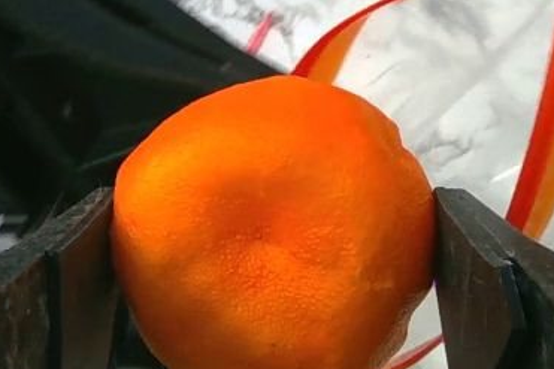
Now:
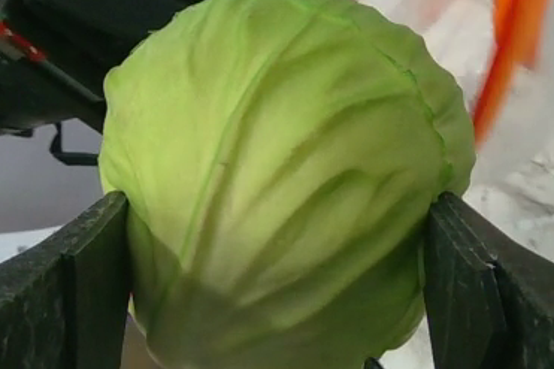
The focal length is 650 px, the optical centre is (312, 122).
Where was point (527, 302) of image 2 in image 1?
on the gripper
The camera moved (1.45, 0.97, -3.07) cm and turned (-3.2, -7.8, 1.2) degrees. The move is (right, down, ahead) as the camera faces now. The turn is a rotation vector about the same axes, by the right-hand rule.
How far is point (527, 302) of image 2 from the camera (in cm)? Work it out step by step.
Match in image 1: it moves with the camera, so can't triangulate
Depth: about 8.1 cm
